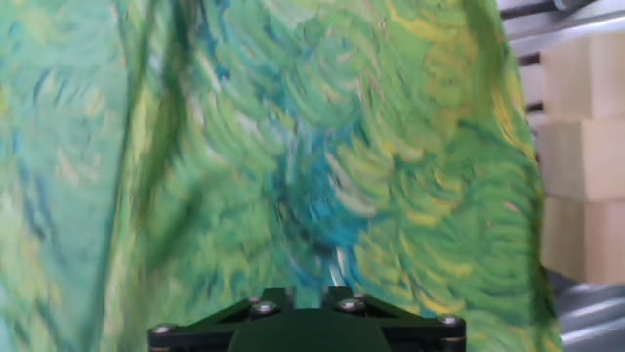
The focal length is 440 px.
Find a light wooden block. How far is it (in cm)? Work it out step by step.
Pixel: (582, 64)
Edge pixels: (582, 38), (586, 119)
Size in the image = sqrt((586 - 582)**2 + (119 - 38)**2) = 81 px
Real size ~ 5.9 cm
Depth = focal length * real size / size in the image = 440 * 5.9 / 81 = 32.0 cm
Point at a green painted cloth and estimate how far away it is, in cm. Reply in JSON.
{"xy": [257, 145], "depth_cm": 35.3}
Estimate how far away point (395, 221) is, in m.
0.369
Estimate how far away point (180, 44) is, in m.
0.339
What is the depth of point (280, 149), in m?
0.353
